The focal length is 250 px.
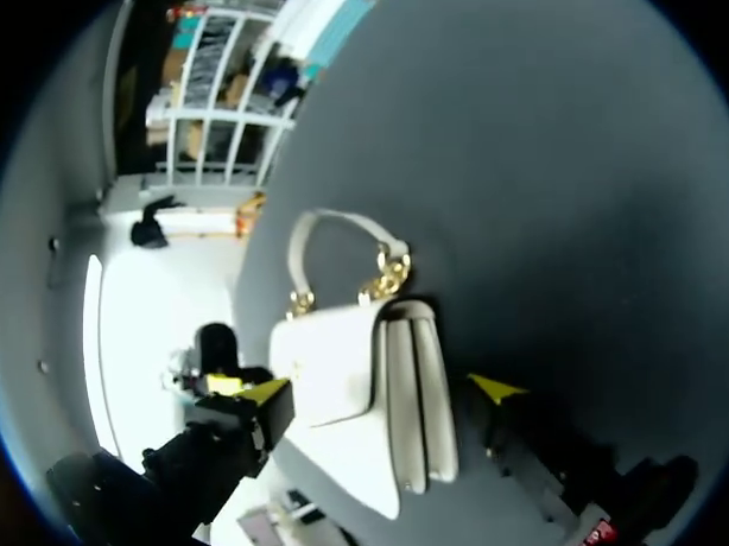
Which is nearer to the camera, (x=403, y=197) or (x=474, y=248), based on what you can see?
(x=474, y=248)

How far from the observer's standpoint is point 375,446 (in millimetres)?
106

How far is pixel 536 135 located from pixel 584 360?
4.23 inches

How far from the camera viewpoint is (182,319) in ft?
7.334

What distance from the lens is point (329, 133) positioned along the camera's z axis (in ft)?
0.831

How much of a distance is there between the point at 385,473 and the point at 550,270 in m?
0.129

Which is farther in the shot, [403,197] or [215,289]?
[215,289]

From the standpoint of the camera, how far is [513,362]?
104 mm

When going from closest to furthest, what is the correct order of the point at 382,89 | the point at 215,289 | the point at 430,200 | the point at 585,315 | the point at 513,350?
1. the point at 585,315
2. the point at 513,350
3. the point at 430,200
4. the point at 382,89
5. the point at 215,289

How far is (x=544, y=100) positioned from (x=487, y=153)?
47 mm

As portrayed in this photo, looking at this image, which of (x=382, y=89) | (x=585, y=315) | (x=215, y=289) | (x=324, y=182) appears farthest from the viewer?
(x=215, y=289)

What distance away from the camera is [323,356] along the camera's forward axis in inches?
5.78

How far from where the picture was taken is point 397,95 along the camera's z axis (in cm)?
16.5

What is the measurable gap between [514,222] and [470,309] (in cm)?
5.2

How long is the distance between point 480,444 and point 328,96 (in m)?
0.375

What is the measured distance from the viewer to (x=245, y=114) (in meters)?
2.141

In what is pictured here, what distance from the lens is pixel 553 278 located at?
8.9 centimetres

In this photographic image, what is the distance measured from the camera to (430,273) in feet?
0.488

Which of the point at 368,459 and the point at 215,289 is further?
the point at 215,289

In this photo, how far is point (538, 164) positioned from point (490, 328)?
0.283 ft

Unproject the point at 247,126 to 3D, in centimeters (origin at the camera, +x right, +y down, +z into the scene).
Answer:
(-172.6, -215.6, 295.5)

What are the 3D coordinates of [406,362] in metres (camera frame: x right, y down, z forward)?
(0.022, 0.048, 0.128)

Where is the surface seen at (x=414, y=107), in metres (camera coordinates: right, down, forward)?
(0.035, -0.120, 0.151)
